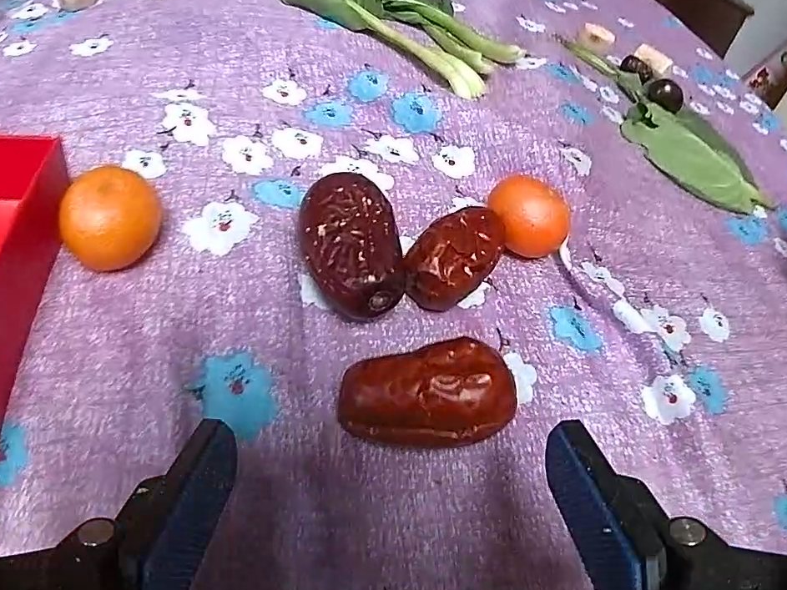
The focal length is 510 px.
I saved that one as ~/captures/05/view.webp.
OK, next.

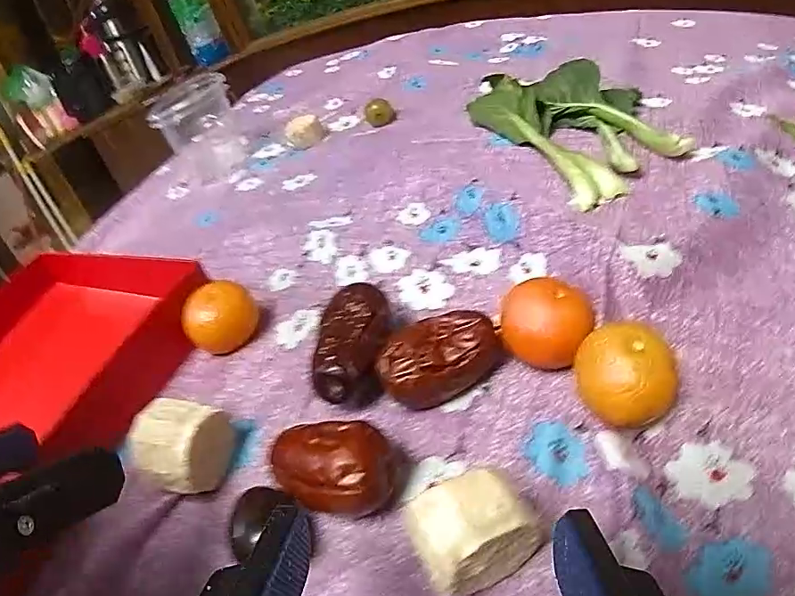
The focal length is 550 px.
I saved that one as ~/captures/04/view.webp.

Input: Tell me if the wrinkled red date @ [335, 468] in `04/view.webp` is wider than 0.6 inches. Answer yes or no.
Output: Yes.
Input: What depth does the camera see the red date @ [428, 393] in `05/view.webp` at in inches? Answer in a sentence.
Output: That's 5.1 inches.
